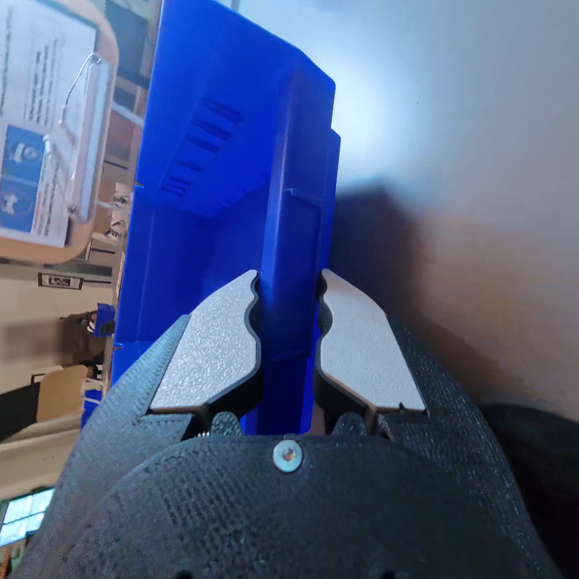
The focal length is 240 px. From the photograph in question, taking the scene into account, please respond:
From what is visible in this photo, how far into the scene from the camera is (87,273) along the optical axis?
9.775 ft

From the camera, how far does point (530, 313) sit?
0.316 ft

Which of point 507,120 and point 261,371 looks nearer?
point 261,371

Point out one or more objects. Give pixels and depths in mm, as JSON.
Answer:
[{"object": "grey worktop", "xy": [469, 125], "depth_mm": 120}, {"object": "empty blue bin", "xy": [200, 156], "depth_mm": 203}]

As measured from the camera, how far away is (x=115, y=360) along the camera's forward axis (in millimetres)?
281

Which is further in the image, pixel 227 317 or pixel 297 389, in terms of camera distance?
pixel 297 389

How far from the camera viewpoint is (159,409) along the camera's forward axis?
0.062 m

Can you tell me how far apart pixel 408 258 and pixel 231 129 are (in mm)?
141

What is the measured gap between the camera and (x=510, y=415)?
0.090 meters

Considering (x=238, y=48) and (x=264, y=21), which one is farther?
(x=264, y=21)

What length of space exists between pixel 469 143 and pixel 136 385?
17.1 cm

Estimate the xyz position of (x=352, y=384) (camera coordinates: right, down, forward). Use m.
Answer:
(0.018, 0.027, 0.068)

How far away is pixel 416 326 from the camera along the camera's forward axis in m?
0.129

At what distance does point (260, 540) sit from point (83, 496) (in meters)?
0.036

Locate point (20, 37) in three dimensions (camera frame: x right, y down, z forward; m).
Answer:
(-0.321, -0.300, 0.290)

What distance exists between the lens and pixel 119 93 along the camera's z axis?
6.301ft

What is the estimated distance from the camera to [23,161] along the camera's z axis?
30.6 cm

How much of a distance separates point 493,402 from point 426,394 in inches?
2.43
